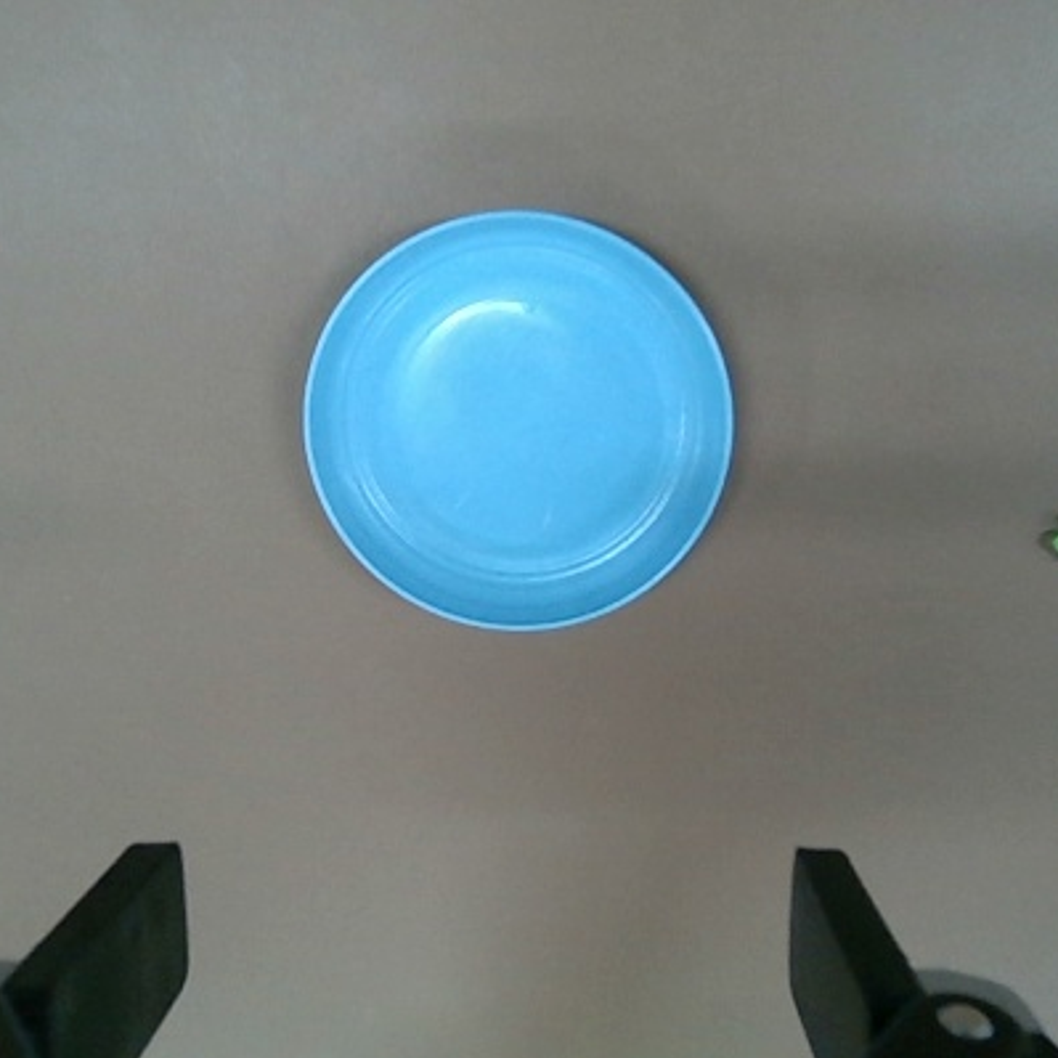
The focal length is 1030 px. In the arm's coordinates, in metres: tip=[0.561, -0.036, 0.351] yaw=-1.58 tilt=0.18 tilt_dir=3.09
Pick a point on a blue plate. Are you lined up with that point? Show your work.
Blue plate: pixel (521, 420)
Going straight down, the gripper lands at: (535, 456)
Offset right in the image ≈ -0.006 m
Offset up in the image ≈ 0.018 m
Image right, in the arm's axes = (cos(yaw), sin(yaw)) = (cos(-1.58), sin(-1.58)) = (-0.009, -1.000)
Image up, in the arm's axes = (-sin(yaw), cos(yaw)) = (1.000, -0.009)
Move = offset right × image right + offset up × image up = -0.006 × (-0.009, -1.000) + 0.018 × (1.000, -0.009) = (0.018, 0.006) m
New position = tip + move = (0.561, -0.036) + (0.018, 0.006) = (0.579, -0.030) m
Distance to move = √(0.018² + 0.006²) = 0.019 m
Lined up (within 0.02 m)? 0.019 < 0.02, so yes
